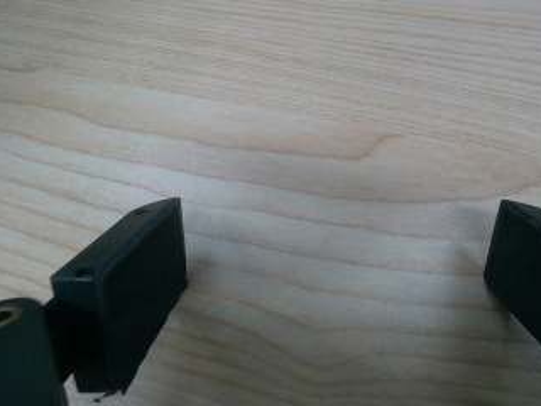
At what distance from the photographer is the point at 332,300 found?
96 mm

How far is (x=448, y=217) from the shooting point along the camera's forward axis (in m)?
0.105

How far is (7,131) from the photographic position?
132 mm

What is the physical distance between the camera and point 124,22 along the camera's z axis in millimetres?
155

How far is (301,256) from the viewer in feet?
0.337

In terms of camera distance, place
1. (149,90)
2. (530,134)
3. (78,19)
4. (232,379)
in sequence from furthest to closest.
(78,19) → (149,90) → (530,134) → (232,379)

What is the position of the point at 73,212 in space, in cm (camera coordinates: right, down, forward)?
(-5.9, 0.3, 11.5)

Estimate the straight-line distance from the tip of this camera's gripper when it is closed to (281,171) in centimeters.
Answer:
2.2

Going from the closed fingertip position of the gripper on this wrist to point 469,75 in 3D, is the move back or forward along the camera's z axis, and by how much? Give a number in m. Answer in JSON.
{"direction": "forward", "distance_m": 0.018}

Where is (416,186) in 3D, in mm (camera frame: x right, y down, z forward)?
(45, -5, 110)

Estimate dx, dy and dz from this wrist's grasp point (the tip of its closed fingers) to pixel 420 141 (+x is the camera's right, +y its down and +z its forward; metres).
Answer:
(0.032, -0.027, 0.006)

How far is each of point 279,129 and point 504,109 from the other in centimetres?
7.9

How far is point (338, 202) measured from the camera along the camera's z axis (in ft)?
0.359

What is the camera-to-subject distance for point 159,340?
0.095 m

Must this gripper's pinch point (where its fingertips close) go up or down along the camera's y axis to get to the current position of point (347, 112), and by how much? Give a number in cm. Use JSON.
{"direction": "up", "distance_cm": 3.8}

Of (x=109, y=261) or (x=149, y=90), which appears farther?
(x=149, y=90)

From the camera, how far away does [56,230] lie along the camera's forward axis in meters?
0.112

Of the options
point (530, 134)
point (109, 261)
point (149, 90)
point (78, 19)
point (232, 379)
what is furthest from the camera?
point (78, 19)

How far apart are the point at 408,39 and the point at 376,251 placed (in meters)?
0.090

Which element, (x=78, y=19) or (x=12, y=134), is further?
(x=78, y=19)

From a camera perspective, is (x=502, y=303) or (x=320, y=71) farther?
(x=320, y=71)

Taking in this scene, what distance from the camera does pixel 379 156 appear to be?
0.116 m

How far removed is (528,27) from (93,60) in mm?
172

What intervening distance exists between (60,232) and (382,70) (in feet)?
0.395

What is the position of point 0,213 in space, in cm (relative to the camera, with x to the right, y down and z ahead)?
(-8.1, 0.3, 11.6)

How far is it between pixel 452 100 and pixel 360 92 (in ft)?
0.106

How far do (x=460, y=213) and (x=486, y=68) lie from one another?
2.52 inches
